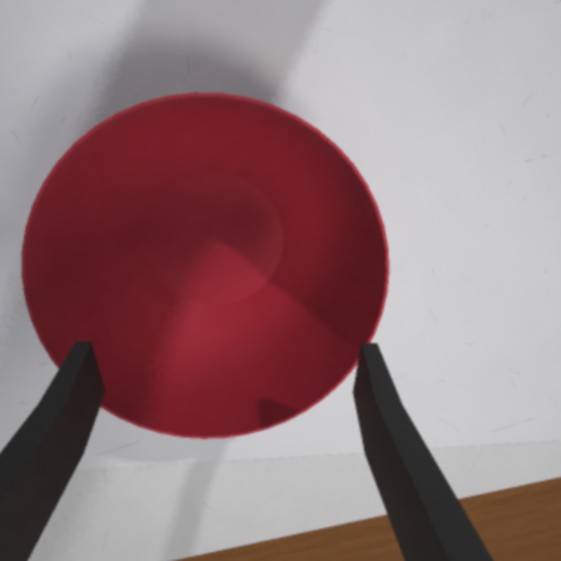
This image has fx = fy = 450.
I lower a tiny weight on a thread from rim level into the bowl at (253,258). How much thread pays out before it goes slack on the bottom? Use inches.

About 2.3 inches

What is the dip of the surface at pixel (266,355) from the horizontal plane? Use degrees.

About 57°

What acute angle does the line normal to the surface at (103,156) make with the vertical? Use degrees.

About 69°

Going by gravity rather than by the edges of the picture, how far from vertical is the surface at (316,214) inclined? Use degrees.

About 43°

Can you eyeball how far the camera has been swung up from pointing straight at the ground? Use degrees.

About 21°

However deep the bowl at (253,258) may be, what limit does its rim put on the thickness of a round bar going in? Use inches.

About 5.0 inches

